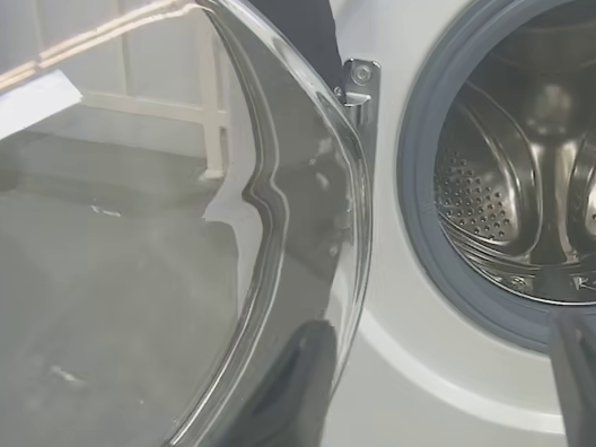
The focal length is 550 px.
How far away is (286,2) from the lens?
31.4 centimetres

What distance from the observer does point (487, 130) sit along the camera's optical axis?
0.739 m

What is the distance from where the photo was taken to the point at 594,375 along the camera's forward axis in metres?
0.073

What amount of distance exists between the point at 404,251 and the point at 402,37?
168mm

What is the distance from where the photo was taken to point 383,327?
19.39 inches

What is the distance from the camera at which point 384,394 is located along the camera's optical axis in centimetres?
50.1

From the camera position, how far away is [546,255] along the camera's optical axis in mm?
770

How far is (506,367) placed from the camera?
0.479 meters

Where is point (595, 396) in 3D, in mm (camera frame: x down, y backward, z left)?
(25, -70, -41)

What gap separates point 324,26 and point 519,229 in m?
0.537

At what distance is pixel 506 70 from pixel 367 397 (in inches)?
18.23

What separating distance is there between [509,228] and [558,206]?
0.078 metres

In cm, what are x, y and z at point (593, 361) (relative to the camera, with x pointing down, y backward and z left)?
(2.1, -7.6, -4.4)

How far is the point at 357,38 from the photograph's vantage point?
0.412 m

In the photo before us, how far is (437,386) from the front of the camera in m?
0.492

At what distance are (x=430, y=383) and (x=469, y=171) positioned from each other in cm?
37.1

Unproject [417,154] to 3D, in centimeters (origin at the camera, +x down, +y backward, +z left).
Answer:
(-5.4, -42.8, -9.1)
